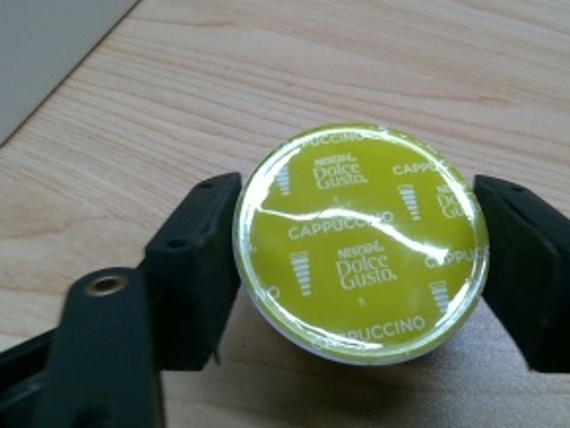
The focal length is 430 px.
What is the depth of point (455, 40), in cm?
18.0
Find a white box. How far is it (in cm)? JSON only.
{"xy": [20, 12], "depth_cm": 12.9}
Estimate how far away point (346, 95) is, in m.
0.16
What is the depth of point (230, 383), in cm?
10.6
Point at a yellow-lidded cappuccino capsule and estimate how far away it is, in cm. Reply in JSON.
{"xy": [360, 232], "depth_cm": 8.0}
